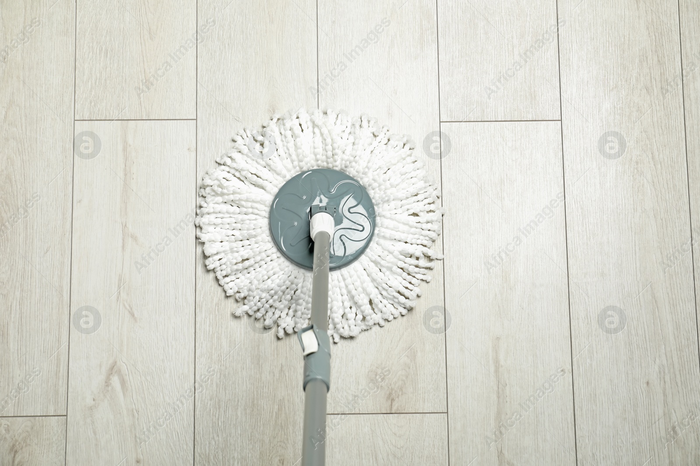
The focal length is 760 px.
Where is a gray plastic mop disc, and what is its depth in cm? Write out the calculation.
Position in the image: (321, 195)
Opposite edges: (269, 217), (373, 216)
Size in the image = √((373 − 269)² + (217 − 216)²) = 104 px
Actual size ≈ 15.5 cm
Depth = focal length × actual size ÷ size in the image = 760 × 15.5 ÷ 104 = 113.3 cm
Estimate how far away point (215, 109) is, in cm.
118.8
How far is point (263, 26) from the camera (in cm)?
120.2
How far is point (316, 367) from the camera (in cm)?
82.5
